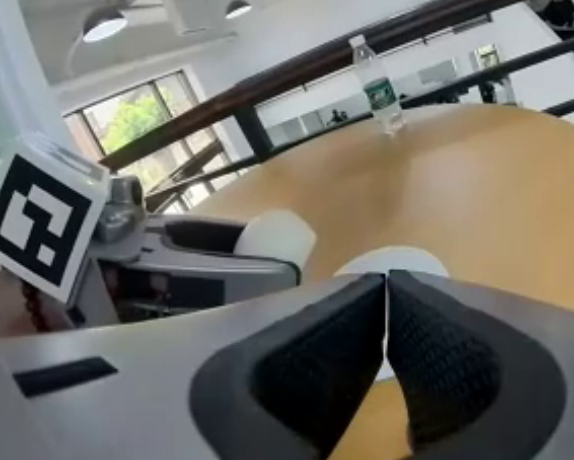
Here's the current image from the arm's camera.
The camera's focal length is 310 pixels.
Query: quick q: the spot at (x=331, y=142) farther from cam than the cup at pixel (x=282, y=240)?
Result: Yep.
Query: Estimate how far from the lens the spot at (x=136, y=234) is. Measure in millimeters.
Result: Approximately 209 millimeters.
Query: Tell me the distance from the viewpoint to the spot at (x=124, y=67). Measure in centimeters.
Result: Approximately 433.6 centimeters.
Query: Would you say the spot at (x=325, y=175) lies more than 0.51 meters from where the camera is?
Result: Yep.
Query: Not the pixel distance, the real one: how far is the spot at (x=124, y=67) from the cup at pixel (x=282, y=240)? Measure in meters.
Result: Approximately 5.375 meters.
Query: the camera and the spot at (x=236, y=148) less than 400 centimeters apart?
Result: Nope.
